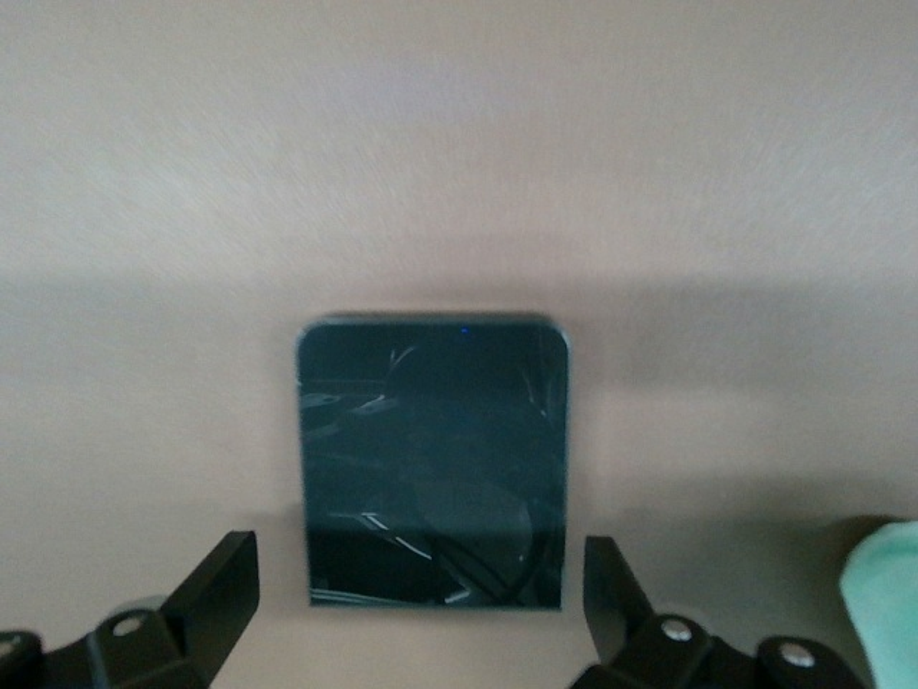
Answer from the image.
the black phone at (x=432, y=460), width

around 7.5 cm

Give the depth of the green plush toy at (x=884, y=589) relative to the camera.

around 15.1 cm

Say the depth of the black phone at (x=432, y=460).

around 15.8 cm

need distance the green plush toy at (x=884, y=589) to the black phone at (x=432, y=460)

around 12.9 cm

